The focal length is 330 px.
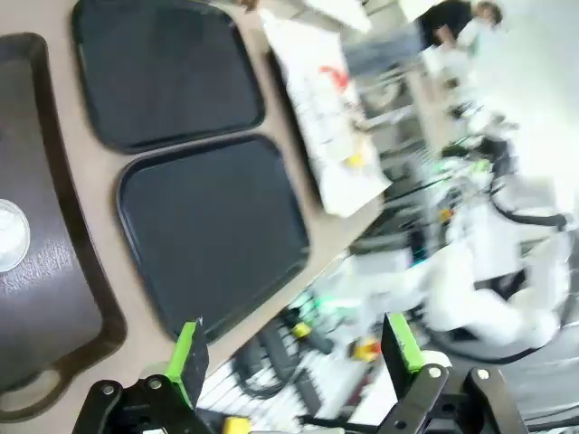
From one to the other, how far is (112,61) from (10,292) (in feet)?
1.051

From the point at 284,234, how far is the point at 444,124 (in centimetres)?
231.6

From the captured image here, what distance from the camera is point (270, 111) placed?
617 mm

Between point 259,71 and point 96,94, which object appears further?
point 259,71

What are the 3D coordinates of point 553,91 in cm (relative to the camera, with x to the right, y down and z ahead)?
(338.0, -165.7, 296.8)

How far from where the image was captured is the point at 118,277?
0.345 meters

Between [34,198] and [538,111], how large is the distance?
475.5 centimetres

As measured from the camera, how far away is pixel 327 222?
2.331 feet

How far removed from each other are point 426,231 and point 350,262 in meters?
1.687

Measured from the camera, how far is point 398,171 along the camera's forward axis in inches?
99.63

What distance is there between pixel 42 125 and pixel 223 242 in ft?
0.993

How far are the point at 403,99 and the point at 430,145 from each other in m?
0.430

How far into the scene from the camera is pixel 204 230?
0.455m

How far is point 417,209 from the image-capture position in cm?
251.4

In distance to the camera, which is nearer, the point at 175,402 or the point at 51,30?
the point at 175,402

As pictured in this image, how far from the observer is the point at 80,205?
0.300 metres

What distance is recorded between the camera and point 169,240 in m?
0.409

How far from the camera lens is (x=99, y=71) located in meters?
0.351

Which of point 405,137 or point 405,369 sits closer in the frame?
point 405,369

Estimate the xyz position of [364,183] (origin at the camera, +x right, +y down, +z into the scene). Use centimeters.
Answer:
(19.6, -9.9, 84.0)

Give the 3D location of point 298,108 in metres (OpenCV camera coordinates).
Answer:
(0.017, -0.222, 0.619)

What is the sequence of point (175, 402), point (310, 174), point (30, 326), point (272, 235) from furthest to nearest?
point (310, 174) > point (272, 235) > point (30, 326) > point (175, 402)

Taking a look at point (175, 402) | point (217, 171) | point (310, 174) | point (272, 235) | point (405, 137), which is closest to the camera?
point (175, 402)
